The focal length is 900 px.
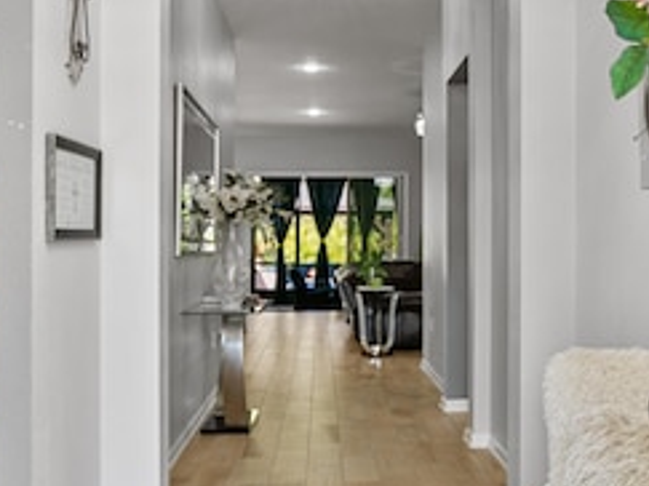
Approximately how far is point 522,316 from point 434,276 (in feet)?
12.3

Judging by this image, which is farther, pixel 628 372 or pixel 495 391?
pixel 495 391

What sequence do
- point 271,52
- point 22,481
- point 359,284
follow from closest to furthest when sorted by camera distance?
point 22,481
point 271,52
point 359,284

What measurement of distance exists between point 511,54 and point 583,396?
1750 millimetres

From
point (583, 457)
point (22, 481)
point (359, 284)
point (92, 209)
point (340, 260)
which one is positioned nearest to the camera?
point (583, 457)

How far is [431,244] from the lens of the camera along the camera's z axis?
7253 millimetres

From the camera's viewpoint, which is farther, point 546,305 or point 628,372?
point 546,305

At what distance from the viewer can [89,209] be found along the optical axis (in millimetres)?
2896

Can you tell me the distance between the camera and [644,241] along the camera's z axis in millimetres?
2412

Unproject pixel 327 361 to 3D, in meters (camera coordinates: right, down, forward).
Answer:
(0.04, 1.05, 8.03)

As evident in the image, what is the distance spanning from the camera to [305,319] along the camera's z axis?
1257 cm

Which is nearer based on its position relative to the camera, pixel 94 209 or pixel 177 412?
pixel 94 209

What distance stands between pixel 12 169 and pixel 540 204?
1761 millimetres

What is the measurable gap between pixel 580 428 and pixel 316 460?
279 cm

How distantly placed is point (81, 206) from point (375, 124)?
31.3ft

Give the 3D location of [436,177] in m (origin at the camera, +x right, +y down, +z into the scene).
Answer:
(0.87, -0.51, 6.84)

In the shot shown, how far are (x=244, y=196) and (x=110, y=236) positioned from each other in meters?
2.51

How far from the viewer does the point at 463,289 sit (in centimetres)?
594

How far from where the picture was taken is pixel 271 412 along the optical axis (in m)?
5.77

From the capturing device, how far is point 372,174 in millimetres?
13038

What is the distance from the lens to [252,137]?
12946mm

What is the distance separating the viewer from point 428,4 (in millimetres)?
6266

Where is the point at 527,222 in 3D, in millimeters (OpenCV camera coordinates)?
(731, -73, 3159)
